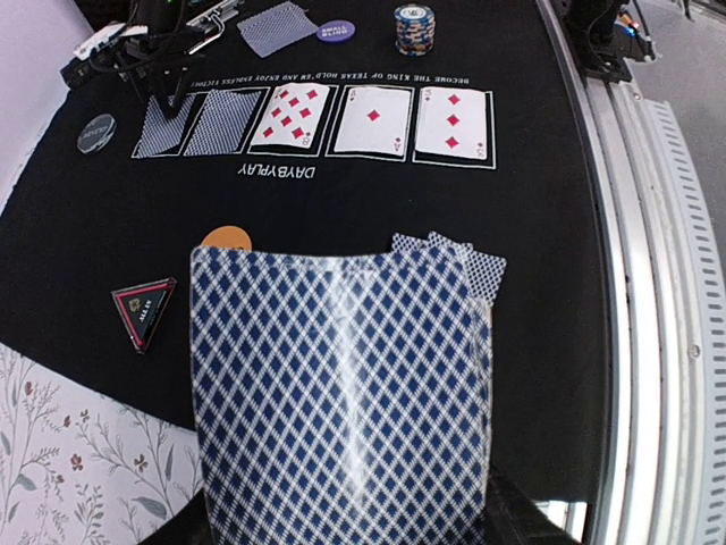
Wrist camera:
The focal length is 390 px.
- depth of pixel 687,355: 0.223 m
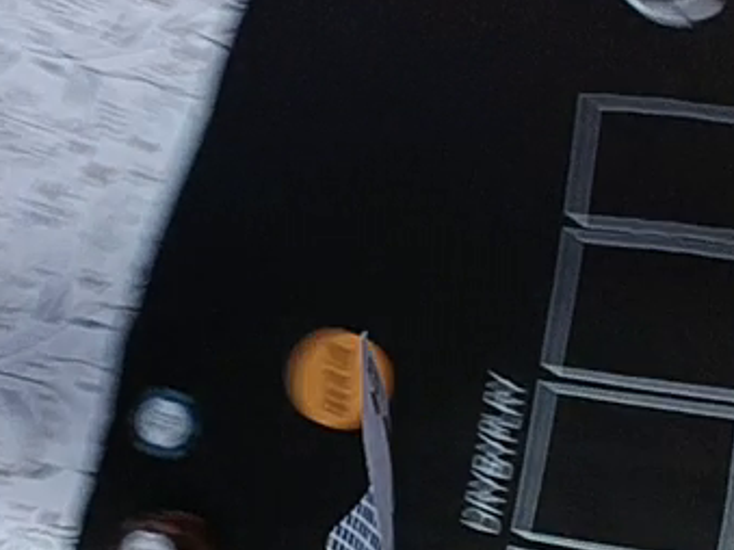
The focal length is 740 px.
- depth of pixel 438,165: 0.393 m
